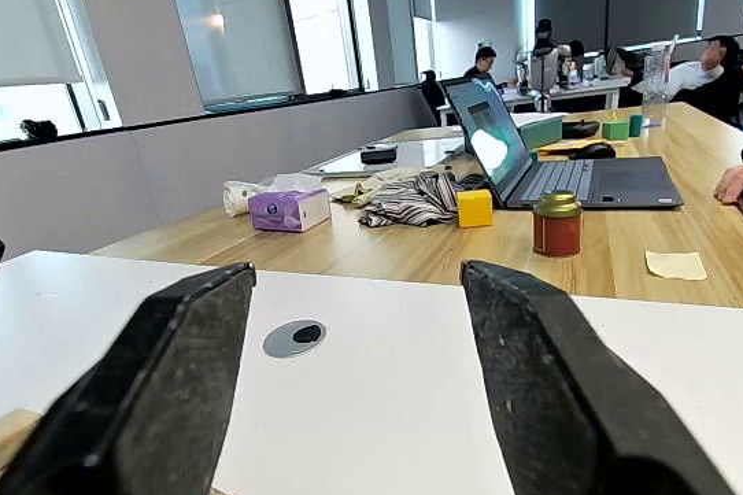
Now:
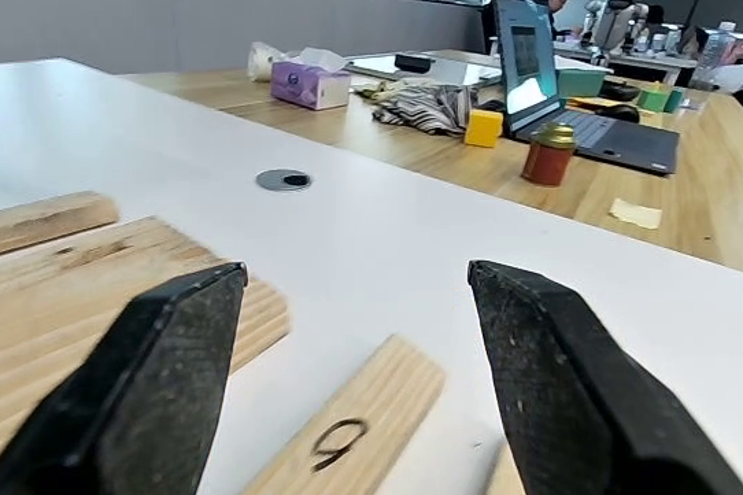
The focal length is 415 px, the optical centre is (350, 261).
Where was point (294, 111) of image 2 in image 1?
[280, 239]
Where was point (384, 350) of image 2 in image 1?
out of view
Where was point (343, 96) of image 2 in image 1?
[324, 210]
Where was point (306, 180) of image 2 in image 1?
[318, 330]
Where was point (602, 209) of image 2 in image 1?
[637, 268]
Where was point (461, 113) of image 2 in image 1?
[446, 197]
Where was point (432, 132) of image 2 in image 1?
[424, 224]
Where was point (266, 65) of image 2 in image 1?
[242, 199]
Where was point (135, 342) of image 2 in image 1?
on the gripper
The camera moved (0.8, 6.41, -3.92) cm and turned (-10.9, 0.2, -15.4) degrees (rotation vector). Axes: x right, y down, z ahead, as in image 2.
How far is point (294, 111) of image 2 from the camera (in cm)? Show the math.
In image 1: (280, 239)
Lens distortion: small
Without the rotation = (280, 239) rotated by (10.9, -0.2, 15.4) degrees = (296, 140)
Parallax in y = 140 - 111 = 29 px
Pixels from centre = 140 - 261 = -121 px
Depth = (focal length * move down - pixels from centre * move ahead) / parallax = (415 * 6.41 - (-121) * (-3.92)) / 29 = (2660.15 - 474.32) / 29 = 2185.83 / 29 = 75.4 cm
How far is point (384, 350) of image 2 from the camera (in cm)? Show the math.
In image 1: out of view, so can't triangulate
Depth ≈ 20.7 cm
